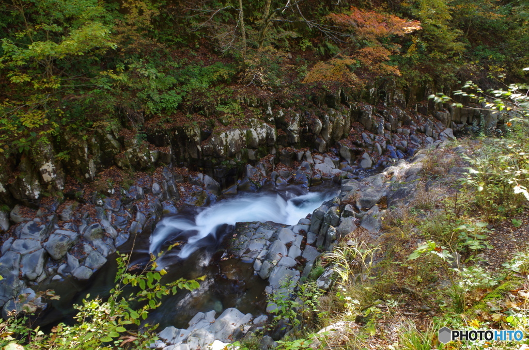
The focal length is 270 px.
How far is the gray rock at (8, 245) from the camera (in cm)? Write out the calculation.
Endpoints: (11, 236), (2, 254)
Physical size ≈ 42.2 cm
Apparent size = √((11 - 2)² + (254 - 236)²) = 20 px
Depth = focal length · physical size / apparent size = 270 · 42.2 / 20 = 569.7 cm
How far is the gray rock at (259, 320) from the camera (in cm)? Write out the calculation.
Endpoints: (252, 323), (268, 316)
Physical size ≈ 28.8 cm
Apparent size = √((268 - 252)² + (323 - 316)²) = 17 px
Depth = focal length · physical size / apparent size = 270 · 28.8 / 17 = 457.4 cm
